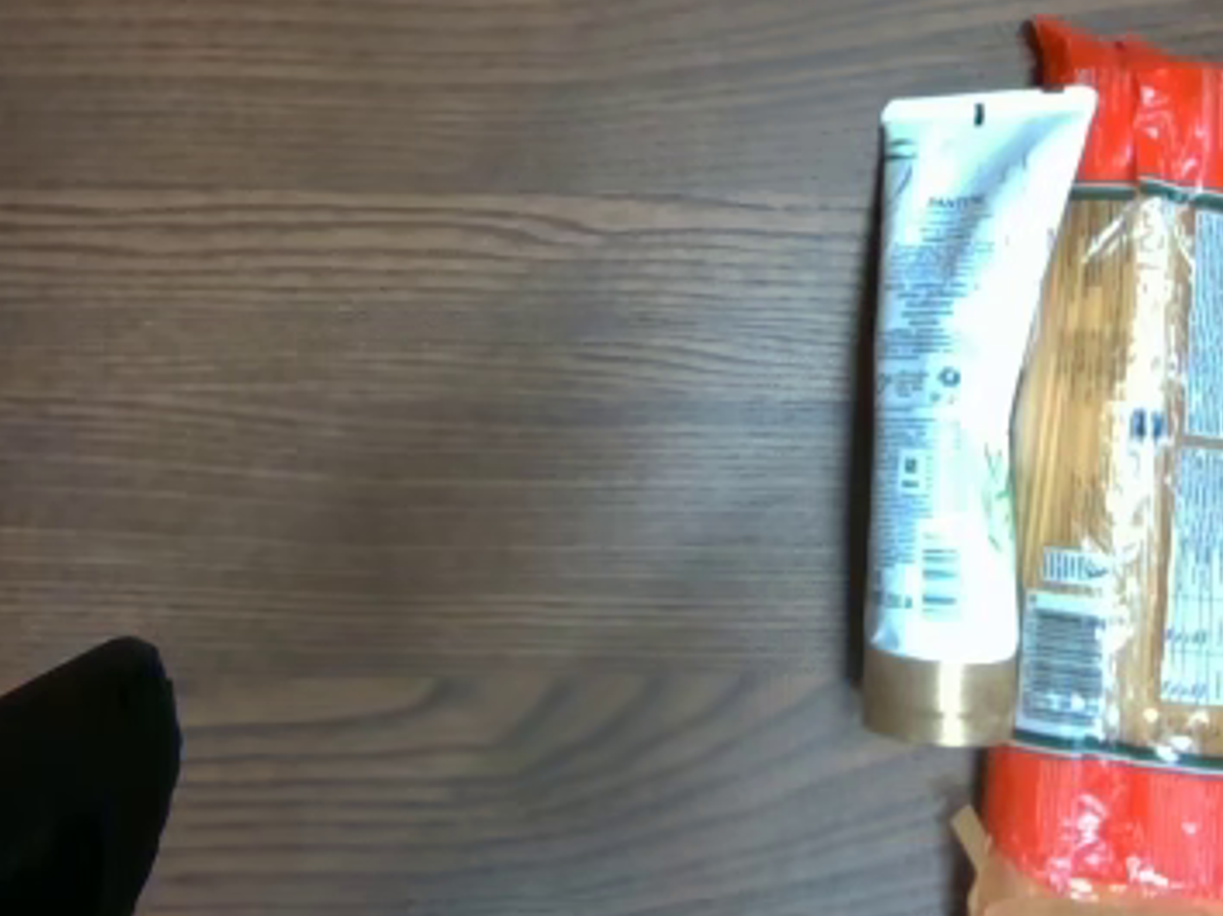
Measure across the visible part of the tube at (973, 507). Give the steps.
Real span ≈ 20.8 cm
Opposite edges: (965, 745), (988, 96)
Span in pixels = √((988 − 965)² + (745 − 96)²) = 649 px
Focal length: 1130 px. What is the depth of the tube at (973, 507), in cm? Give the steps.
Distance from the camera = focal length × real span / span in pixels = 1130 × 20.8 / 649 = 36.2 cm
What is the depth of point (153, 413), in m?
0.371
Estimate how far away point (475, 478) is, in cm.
37.8
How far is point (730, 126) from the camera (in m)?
0.400
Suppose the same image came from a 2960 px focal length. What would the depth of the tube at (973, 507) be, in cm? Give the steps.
Distance from the camera = focal length × real span / span in pixels = 2960 × 20.8 / 649 = 94.9 cm
